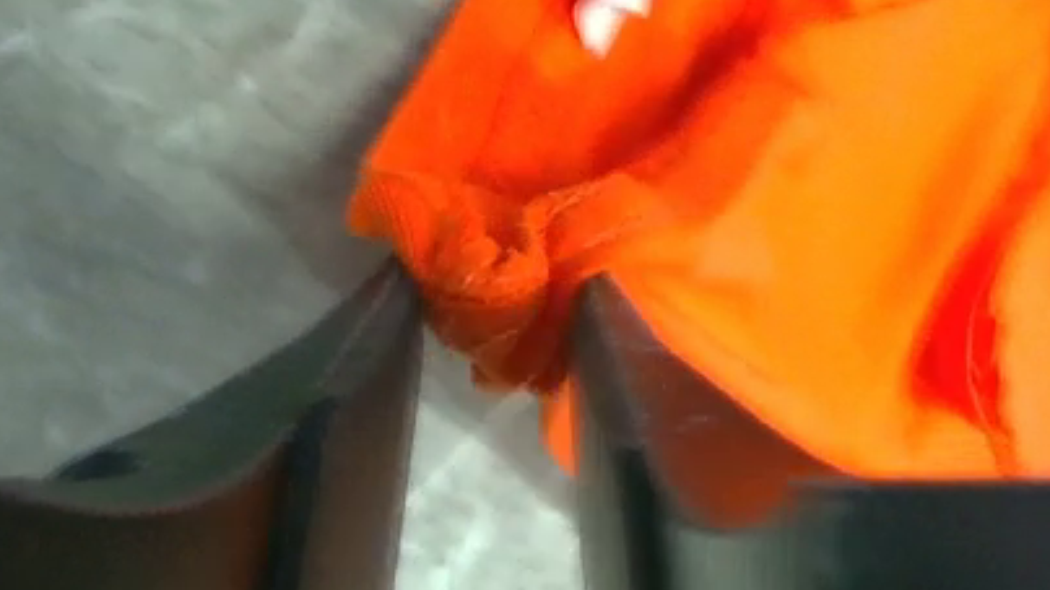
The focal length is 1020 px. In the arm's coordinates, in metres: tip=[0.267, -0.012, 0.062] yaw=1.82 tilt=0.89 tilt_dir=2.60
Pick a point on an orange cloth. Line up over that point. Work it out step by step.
Orange cloth: at (817, 165)
Where the gripper would land: (494, 280)
Error right in the picture ≈ 0.128 m
Error up in the picture ≈ -0.015 m (as if seen from straight overhead; perspective puts the point's pixel above the landing spot)
Picture right, in the arm's axes = (cos(yaw), sin(yaw)) = (cos(1.82), sin(1.82)) = (-0.247, 0.969)
Picture up, in the arm's axes = (-sin(yaw), cos(yaw)) = (-0.969, -0.247)
Move = error right × picture right + error up × picture up = 0.128 × (-0.247, 0.969) + (-0.015) × (-0.969, -0.247) = (-0.017, 0.128) m
Target = tip + move = (0.267, -0.012) + (-0.017, 0.128) = (0.250, 0.116) m
Distance to move = √((-0.017)² + 0.128²) = 0.129 m
Lined up to begin with (within 0.02 m)? 0.129 ≥ 0.02, so no
